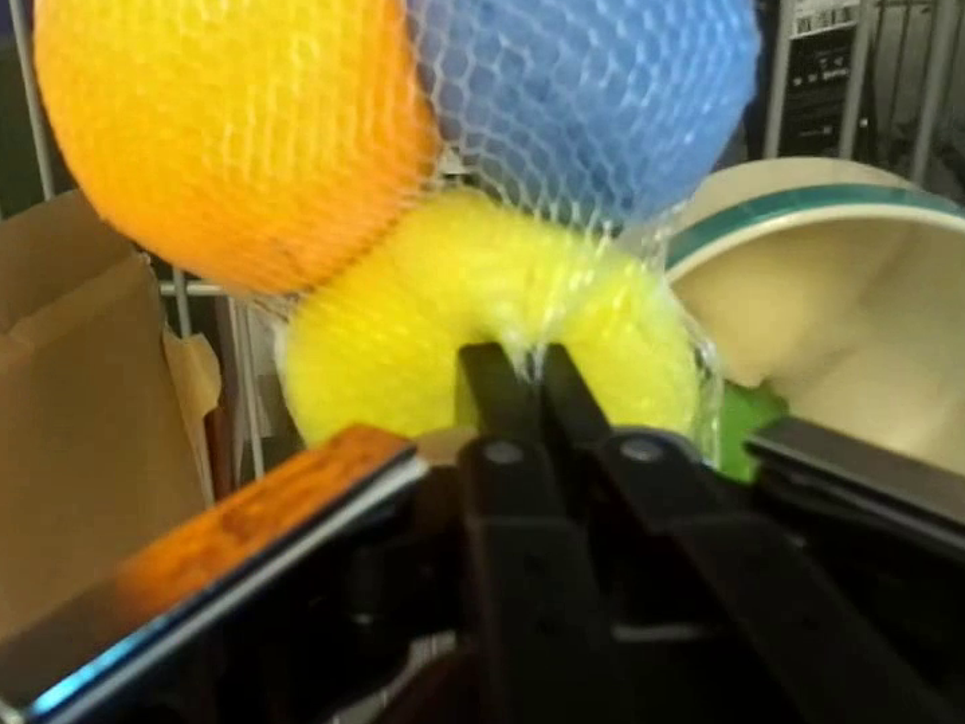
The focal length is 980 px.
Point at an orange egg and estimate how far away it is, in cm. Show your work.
Location: (223, 50)
Edge pixels: (43, 96), (403, 15)
Size in pixels = sqrt((403 - 43)^2 + (96 - 15)^2) = 369 px
Physical size: about 6.2 cm
Distance from the camera = focal length * physical size / size in pixels = 980 * 6.2 / 369 = 16.5 cm
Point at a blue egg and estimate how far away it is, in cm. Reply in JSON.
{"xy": [581, 12], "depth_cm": 14.7}
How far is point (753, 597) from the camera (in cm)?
9.2
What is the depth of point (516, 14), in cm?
14.9
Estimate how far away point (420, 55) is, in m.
0.158
